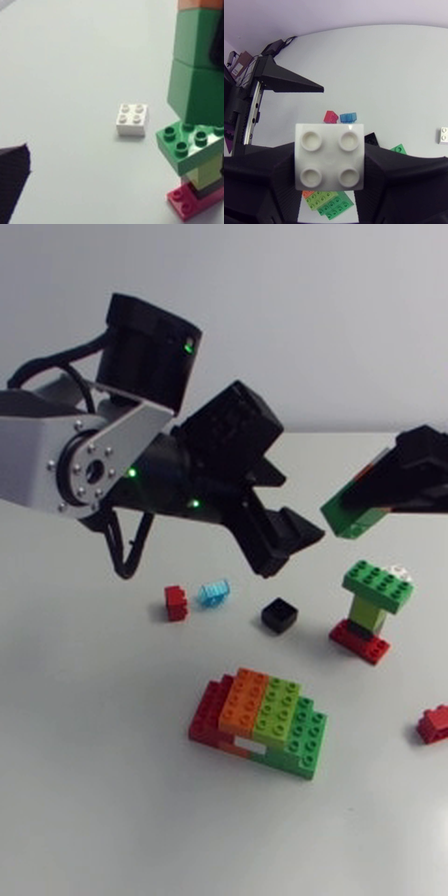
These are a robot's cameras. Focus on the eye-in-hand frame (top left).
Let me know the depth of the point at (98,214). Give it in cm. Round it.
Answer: Around 31 cm.
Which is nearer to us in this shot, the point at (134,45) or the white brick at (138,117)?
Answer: The white brick at (138,117), I think.
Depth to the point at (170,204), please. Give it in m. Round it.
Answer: Close to 0.30 m.
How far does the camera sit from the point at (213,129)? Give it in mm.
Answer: Maybe 220 mm.
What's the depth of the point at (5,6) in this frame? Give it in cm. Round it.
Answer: Close to 71 cm.
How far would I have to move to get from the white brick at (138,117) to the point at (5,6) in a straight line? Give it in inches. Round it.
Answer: It's about 20 in.
